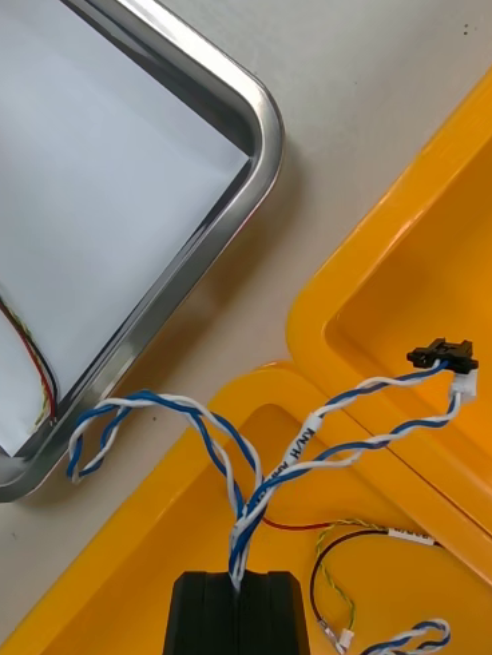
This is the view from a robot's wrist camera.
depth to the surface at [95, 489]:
12 inches
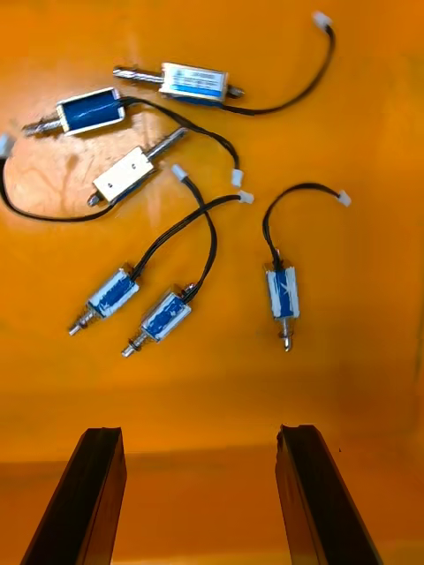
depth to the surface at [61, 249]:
8 inches
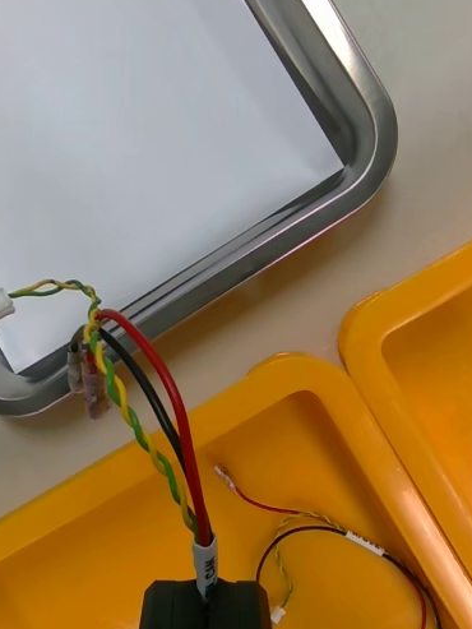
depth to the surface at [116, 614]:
11 inches
